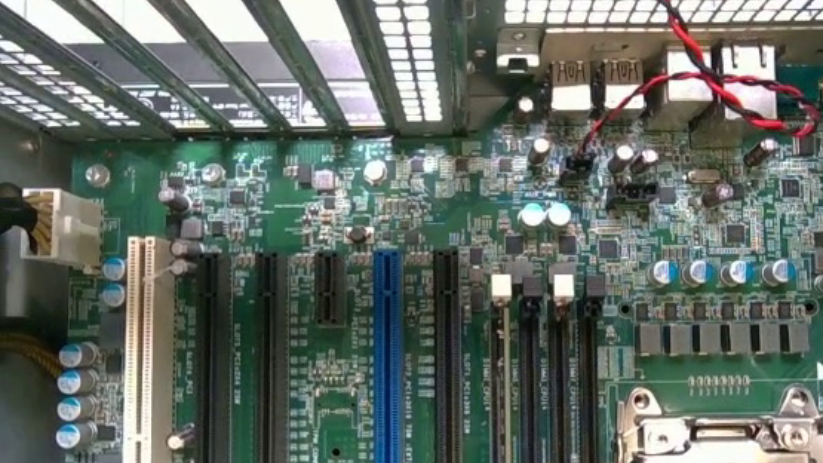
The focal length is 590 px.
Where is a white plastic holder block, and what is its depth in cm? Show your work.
Location: (77, 217)
Edge pixels: (60, 264), (63, 191)
Apparent size = √((63 - 60)² + (264 - 191)²) = 73 px
True size ≈ 2.4 cm
Depth = focal length × true size / apparent size = 590 × 2.4 / 73 = 19.4 cm
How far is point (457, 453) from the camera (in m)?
0.201
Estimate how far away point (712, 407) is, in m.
0.206
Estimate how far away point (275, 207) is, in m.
0.210
